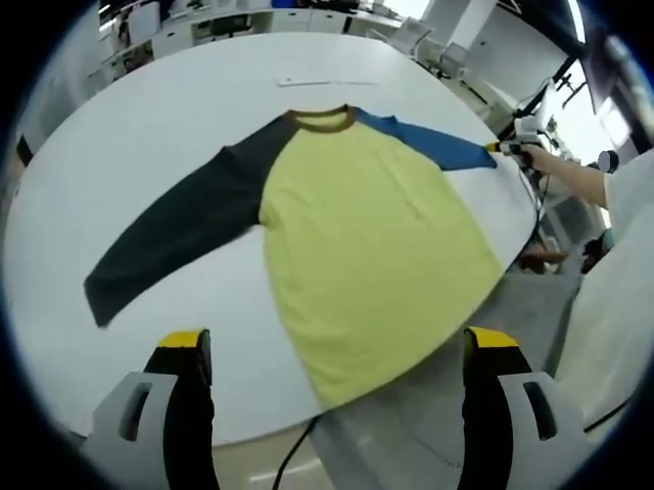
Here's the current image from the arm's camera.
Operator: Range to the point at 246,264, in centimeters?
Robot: 23.5 cm
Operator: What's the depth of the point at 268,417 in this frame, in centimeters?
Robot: 17.0 cm
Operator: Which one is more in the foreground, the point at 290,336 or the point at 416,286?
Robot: The point at 290,336
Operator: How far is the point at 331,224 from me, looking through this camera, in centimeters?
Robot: 27.5 cm
